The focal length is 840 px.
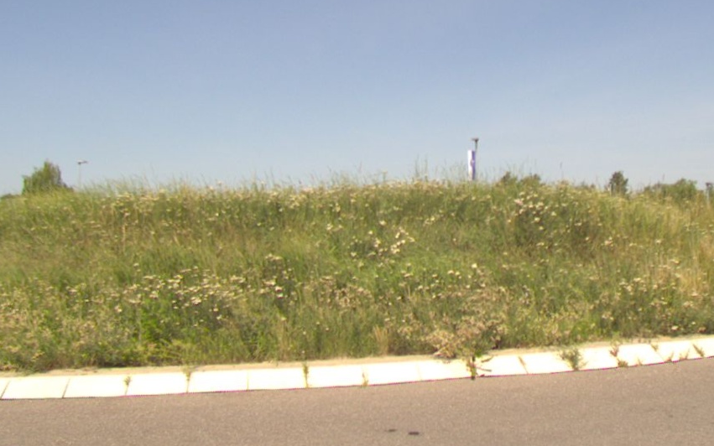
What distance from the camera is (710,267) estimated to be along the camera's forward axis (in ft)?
32.6

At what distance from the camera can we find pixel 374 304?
28.9ft

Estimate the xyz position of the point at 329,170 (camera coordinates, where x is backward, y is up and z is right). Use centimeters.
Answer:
(-1671, 102, -53)

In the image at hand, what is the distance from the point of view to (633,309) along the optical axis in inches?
358

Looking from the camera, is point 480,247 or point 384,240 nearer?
point 480,247

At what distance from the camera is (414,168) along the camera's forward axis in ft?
49.7

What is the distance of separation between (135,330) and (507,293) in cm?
385

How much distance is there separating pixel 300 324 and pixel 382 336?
2.67 feet

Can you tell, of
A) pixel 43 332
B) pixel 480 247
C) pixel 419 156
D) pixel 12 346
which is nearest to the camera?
pixel 12 346

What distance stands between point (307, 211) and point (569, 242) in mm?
3955

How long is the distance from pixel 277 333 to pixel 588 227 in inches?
227

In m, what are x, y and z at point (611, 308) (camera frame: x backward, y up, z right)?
(-9.06, -0.91, 2.80)

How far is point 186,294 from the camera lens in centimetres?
907

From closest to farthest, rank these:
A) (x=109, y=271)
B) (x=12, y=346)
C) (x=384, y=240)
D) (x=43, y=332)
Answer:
(x=12, y=346) < (x=43, y=332) < (x=109, y=271) < (x=384, y=240)

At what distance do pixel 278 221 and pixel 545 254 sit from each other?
4.17 metres

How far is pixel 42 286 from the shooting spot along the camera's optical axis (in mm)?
9556

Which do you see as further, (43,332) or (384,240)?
(384,240)

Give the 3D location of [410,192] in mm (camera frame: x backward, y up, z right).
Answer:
(-13562, 489, 890)

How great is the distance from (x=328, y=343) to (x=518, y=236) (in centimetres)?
393

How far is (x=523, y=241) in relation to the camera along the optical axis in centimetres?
1113

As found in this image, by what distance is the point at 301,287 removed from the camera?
9304 mm

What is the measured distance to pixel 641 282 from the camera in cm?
965

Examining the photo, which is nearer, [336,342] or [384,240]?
[336,342]
